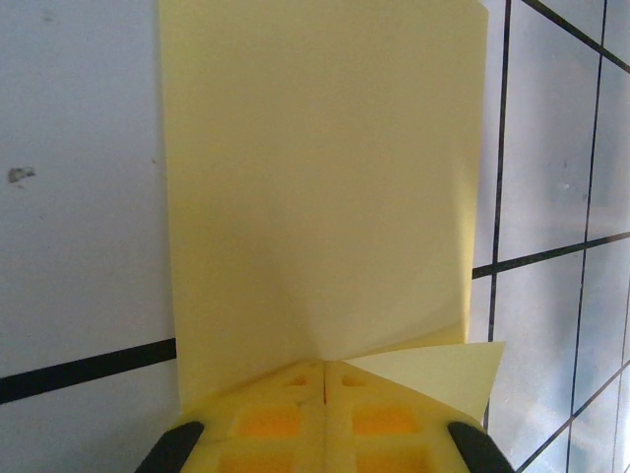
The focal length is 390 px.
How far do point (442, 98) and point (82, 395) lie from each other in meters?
0.115

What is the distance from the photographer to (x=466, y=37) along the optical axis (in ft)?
0.396

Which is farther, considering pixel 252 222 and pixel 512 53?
pixel 512 53

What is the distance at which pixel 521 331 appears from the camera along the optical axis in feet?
0.547

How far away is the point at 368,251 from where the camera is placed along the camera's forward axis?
0.102 m

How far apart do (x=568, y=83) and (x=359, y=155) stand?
5.43 inches

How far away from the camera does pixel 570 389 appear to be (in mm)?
215

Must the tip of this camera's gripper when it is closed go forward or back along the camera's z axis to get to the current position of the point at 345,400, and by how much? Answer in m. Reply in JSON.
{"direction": "back", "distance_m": 0.022}

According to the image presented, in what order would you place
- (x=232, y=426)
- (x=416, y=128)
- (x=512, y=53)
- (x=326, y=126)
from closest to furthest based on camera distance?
(x=232, y=426) → (x=326, y=126) → (x=416, y=128) → (x=512, y=53)

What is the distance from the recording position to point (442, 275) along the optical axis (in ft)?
0.407

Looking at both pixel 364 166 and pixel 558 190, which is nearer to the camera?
pixel 364 166

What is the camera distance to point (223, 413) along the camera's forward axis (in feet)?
0.221

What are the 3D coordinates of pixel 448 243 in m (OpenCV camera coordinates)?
(0.043, 0.002, 0.125)

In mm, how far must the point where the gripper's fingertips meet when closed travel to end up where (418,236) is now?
50

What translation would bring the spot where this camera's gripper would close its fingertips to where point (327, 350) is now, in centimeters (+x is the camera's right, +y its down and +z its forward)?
(0.2, -0.7, 0.2)

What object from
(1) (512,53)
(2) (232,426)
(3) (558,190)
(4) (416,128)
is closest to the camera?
(2) (232,426)

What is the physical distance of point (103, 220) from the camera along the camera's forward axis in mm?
63

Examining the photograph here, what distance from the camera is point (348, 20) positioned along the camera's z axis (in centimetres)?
9.1

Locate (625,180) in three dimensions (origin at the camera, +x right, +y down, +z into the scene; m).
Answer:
(0.198, -0.037, 0.244)

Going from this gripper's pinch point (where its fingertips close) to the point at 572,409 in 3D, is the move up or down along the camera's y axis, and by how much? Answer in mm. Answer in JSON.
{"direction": "down", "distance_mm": 63}

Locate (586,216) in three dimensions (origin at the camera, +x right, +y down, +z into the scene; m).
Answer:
(0.145, -0.012, 0.205)

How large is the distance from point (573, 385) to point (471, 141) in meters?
0.174

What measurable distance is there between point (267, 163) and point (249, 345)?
1.51 inches

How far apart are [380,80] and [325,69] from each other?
0.73 inches

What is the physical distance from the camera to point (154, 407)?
0.232ft

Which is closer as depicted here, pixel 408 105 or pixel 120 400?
pixel 120 400
